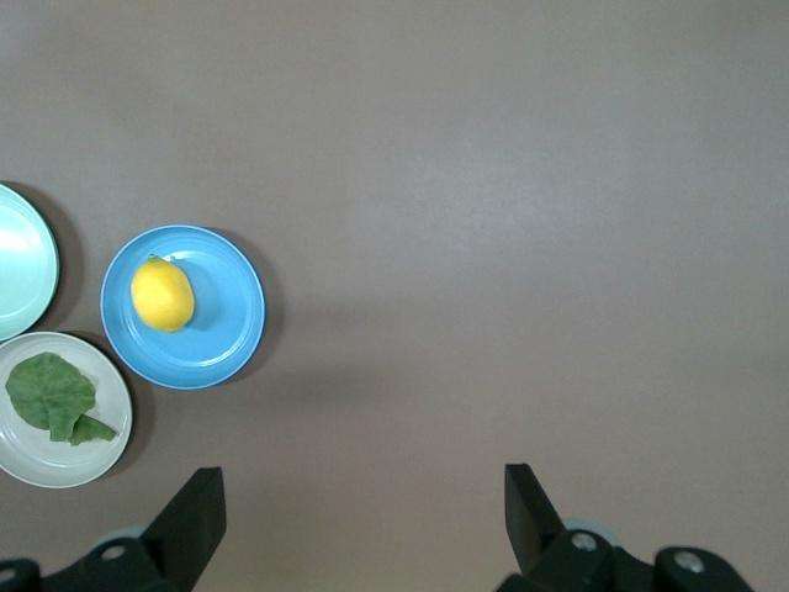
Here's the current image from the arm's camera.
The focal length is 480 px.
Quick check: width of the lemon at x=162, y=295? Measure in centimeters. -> 7.9
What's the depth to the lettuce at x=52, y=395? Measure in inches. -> 22.8
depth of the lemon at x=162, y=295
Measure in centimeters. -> 52.4
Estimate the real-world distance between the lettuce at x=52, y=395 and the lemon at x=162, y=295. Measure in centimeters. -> 21.2
